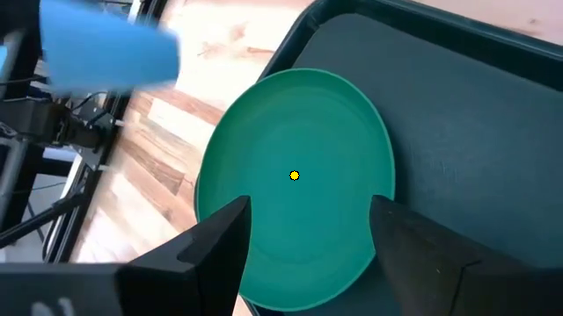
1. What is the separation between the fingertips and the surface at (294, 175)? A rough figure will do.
From the fingertips, the distance to the surface at (294, 175) comes to 21 cm.
